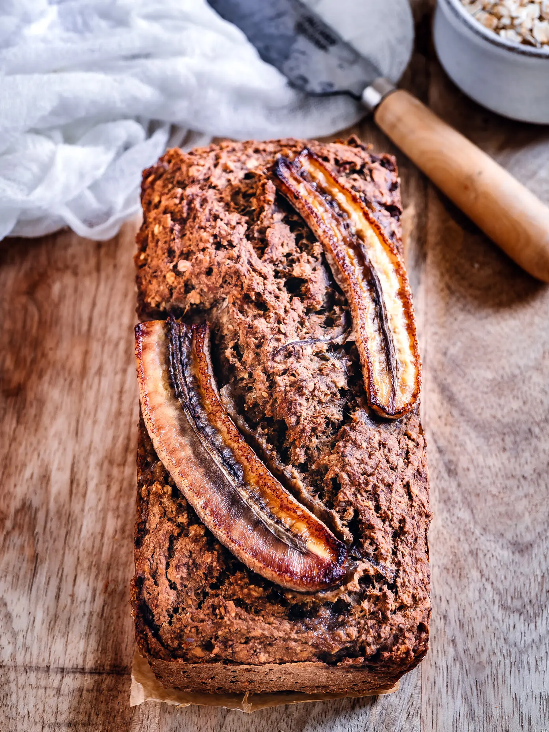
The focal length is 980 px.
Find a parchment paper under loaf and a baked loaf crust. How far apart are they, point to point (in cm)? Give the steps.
Parchment paper under loaf: at (226, 700), depth: about 41.7 cm
Baked loaf crust: at (290, 428), depth: about 38.4 cm
Difference in the image plane: about 12.0 cm
Depth difference = 41.7 - 38.4 = 3.3 cm
Straight-line distance = sqrt(difference in the image plane^2 + depth difference^2) = sqrt(12.0^2 + 3.3^2) = 12.4 cm
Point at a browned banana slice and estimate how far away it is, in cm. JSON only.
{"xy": [225, 463], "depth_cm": 36.9}
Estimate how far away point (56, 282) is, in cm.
51.8
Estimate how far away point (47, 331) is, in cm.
50.6
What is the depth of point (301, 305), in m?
0.41
